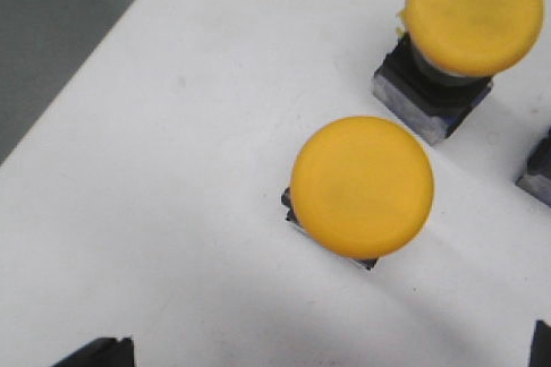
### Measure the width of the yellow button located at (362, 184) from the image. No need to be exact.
roughly 4cm

